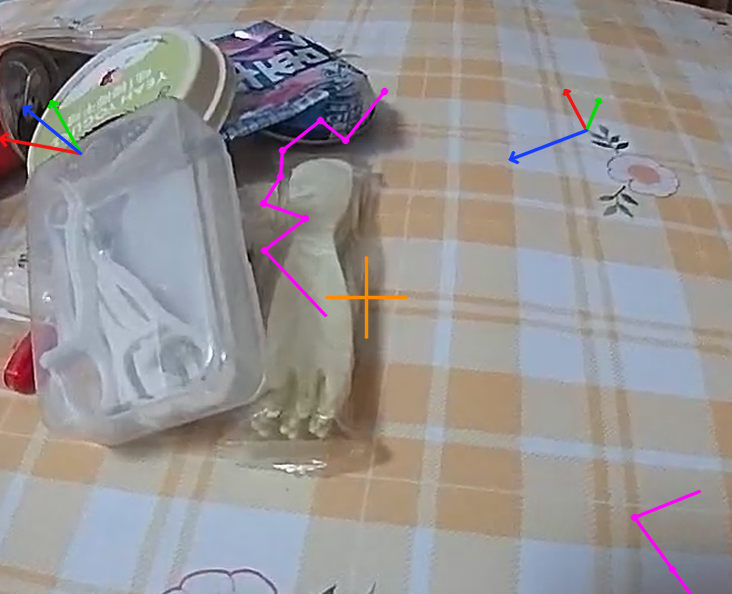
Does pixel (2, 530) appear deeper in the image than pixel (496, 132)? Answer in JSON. {"result": false}
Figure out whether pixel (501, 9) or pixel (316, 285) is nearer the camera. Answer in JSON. {"result": "pixel (316, 285)"}
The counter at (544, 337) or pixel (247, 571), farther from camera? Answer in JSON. {"result": "counter at (544, 337)"}
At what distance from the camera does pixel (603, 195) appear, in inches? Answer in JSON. {"result_in": 10}
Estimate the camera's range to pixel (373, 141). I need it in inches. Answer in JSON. {"result_in": 11}
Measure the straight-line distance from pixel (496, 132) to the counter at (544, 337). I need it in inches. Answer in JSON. {"result_in": 5}
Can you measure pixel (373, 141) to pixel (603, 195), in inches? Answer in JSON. {"result_in": 4}
